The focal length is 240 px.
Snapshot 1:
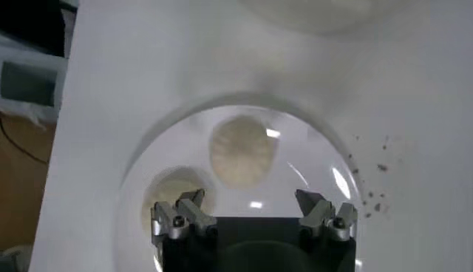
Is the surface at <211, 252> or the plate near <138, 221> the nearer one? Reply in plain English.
Weighing the surface at <211, 252> against the plate near <138, 221> for camera distance, the nearer is the surface at <211, 252>.
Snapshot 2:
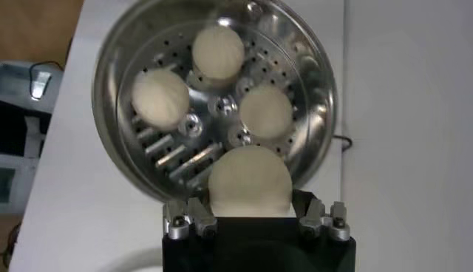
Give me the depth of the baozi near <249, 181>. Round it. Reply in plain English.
From the look of it, the baozi near <249, 181> is 23 centimetres from the camera.
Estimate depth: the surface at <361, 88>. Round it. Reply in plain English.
The surface at <361, 88> appears at a camera distance of 52 centimetres.
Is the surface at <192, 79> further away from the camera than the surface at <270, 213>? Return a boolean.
true
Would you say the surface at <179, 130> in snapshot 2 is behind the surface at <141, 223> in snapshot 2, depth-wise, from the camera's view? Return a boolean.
false
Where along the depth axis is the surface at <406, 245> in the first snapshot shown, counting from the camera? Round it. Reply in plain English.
The estimated depth of the surface at <406, 245> in the first snapshot shown from the camera is 34 centimetres.
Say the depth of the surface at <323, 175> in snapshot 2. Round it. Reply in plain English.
The surface at <323, 175> in snapshot 2 sits 53 centimetres from the camera.
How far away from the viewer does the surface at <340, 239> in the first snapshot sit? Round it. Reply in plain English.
The camera is separated from the surface at <340, 239> in the first snapshot by 15 centimetres.
